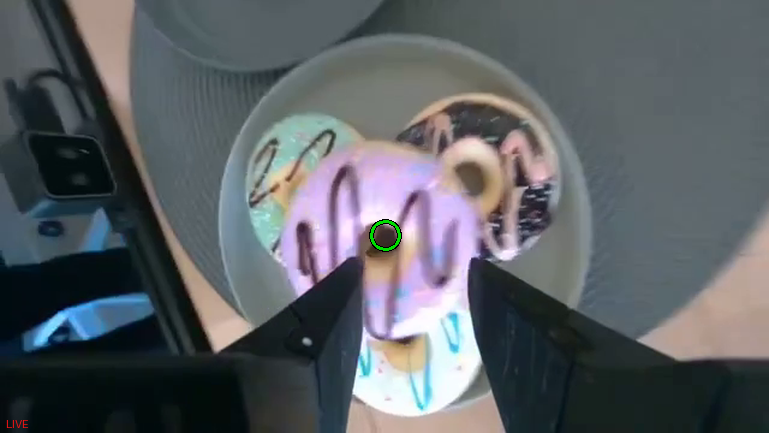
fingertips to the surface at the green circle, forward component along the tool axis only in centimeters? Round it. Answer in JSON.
{"estimate_cm": 5}

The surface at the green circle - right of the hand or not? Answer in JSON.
{"estimate": false}

